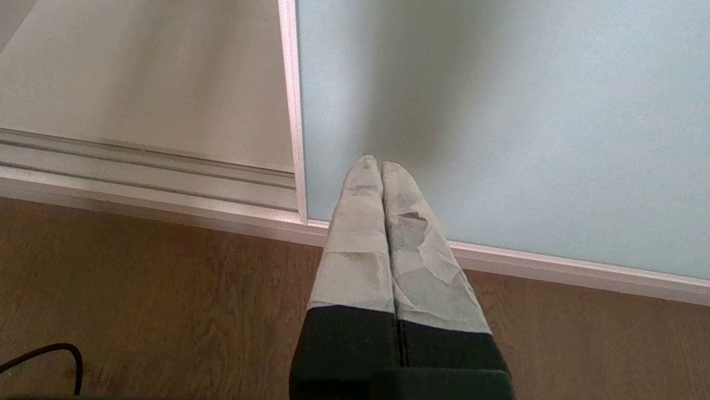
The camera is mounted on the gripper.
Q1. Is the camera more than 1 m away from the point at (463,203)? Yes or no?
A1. No

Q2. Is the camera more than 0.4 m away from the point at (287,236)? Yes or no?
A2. Yes

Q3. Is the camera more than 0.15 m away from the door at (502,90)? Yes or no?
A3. Yes

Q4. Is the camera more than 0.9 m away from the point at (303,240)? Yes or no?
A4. No

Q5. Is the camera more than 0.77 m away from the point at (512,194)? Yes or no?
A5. No

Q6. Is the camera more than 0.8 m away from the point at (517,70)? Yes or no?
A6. No

